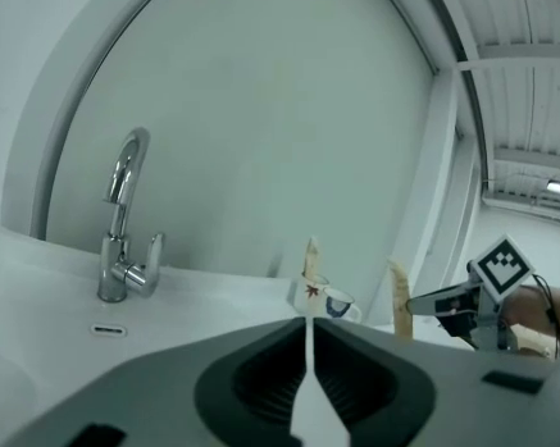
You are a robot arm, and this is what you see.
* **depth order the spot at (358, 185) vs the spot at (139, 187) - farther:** the spot at (358, 185)
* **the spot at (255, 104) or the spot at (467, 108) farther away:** the spot at (467, 108)
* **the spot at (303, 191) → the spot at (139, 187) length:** 0.481m
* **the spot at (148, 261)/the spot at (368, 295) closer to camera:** the spot at (148, 261)
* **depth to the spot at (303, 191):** 0.659m
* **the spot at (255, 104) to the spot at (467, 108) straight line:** 2.118m
